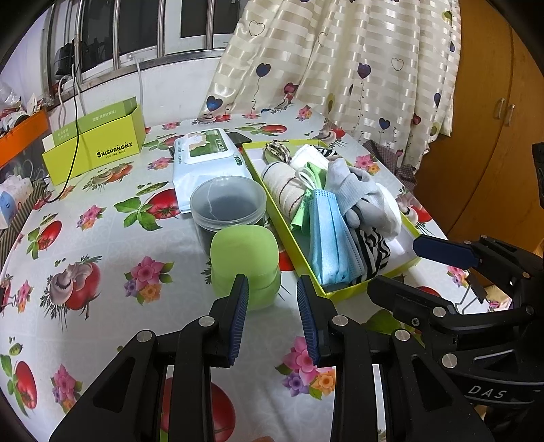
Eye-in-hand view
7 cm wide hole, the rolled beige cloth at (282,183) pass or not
yes
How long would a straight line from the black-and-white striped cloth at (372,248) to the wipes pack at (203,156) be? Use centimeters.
21.2 cm
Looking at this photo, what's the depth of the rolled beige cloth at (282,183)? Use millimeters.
227 mm
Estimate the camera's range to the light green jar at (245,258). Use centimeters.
13.8 cm
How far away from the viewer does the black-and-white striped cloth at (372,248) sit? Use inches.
7.4 in
